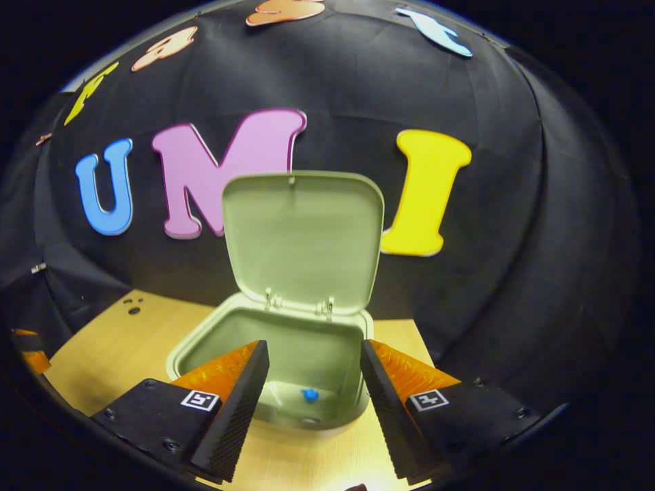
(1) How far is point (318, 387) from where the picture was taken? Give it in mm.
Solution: 360 mm
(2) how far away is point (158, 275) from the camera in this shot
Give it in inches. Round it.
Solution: 21 in
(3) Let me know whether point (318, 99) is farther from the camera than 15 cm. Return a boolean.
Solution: true
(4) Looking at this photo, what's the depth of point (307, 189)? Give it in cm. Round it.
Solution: 23 cm
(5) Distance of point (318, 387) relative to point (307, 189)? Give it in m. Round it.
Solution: 0.42 m
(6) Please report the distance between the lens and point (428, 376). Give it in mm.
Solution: 85 mm
